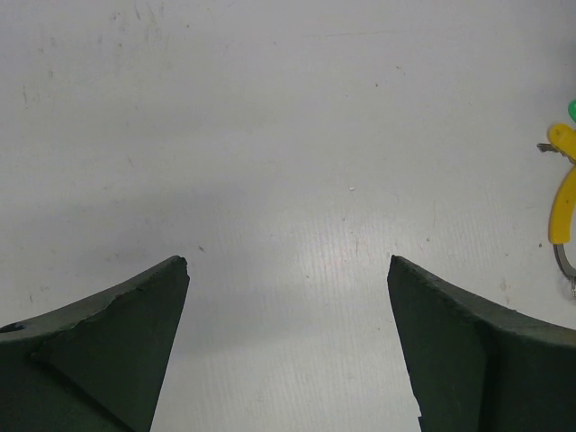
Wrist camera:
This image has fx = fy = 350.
**How far from the camera would you say the spot at pixel 23,117 is?**
276 millimeters

**Estimate how far from the lens the spot at pixel 216,323 is.**
282 millimeters

**Compute the depth of the spot at pixel 378,327 in camera coordinates.**
297 millimeters

**distance from camera to the spot at pixel 93,129?**
281 millimeters

**Please tell me the depth of the spot at pixel 482,217 as seen from the camera.**
317 millimeters

**Give me the depth of the spot at pixel 172,187.**
285 millimeters

